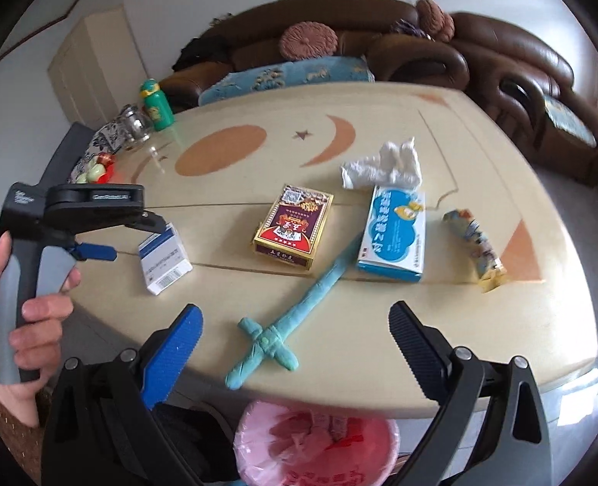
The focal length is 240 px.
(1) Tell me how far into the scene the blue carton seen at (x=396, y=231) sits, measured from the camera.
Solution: 21.9 cm.
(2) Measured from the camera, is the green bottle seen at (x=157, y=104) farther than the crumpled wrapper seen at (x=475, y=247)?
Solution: Yes.
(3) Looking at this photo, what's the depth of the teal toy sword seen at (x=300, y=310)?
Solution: 20.0 cm.
